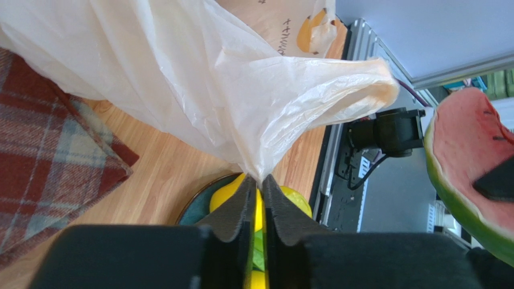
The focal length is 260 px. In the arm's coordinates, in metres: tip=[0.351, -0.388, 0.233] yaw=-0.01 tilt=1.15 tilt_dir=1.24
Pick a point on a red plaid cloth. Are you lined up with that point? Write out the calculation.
Red plaid cloth: pixel (66, 161)
Going straight down, the gripper lands at: (160, 185)
Error right in the picture ~ -0.097 m
Error up in the picture ~ 0.019 m
Picture right, in the arm's axes = (cos(yaw), sin(yaw)) = (cos(-0.01), sin(-0.01)) = (1.000, -0.010)
Picture up, in the arm's axes = (-sin(yaw), cos(yaw)) = (0.010, 1.000)
Move = error right * picture right + error up * picture up = -0.097 * (1.000, -0.010) + 0.019 * (0.010, 1.000) = (-0.097, 0.020) m
New position = tip + move = (0.351, -0.388) + (-0.097, 0.020) = (0.254, -0.368) m
Distance to move = sqrt((-0.097)**2 + 0.020**2) = 0.099 m
Lined up (within 0.02 m)? 0.099 >= 0.02, so no
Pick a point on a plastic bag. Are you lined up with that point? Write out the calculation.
Plastic bag: pixel (249, 115)
Going straight down, the gripper lands at: (160, 185)
Error right in the picture ~ -0.021 m, ignoring height (the point only appears right of the landing spot because of the viewpoint)
Error up in the picture ~ 0.029 m
Picture right, in the arm's axes = (cos(yaw), sin(yaw)) = (cos(-0.01), sin(-0.01)) = (1.000, -0.010)
Picture up, in the arm's axes = (-sin(yaw), cos(yaw)) = (0.010, 1.000)
Move = error right * picture right + error up * picture up = -0.021 * (1.000, -0.010) + 0.029 * (0.010, 1.000) = (-0.021, 0.029) m
New position = tip + move = (0.351, -0.388) + (-0.021, 0.029) = (0.330, -0.359) m
Distance to move = sqrt((-0.021)**2 + 0.029**2) = 0.036 m
Lined up (within 0.02 m)? 0.036 >= 0.02, so no
